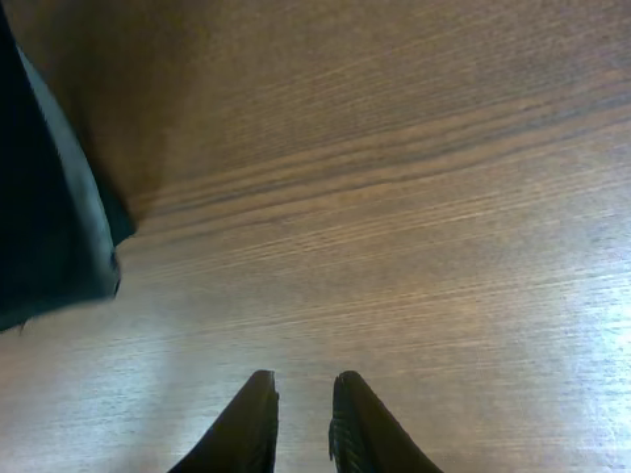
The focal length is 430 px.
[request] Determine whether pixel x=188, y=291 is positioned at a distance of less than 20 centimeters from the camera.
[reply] No.
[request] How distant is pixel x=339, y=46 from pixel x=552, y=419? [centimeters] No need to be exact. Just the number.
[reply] 25
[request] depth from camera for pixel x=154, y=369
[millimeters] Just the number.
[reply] 327
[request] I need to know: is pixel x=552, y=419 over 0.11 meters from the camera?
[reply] Yes.
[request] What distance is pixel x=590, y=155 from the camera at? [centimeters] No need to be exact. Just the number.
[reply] 21
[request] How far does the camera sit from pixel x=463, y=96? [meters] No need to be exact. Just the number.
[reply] 0.22
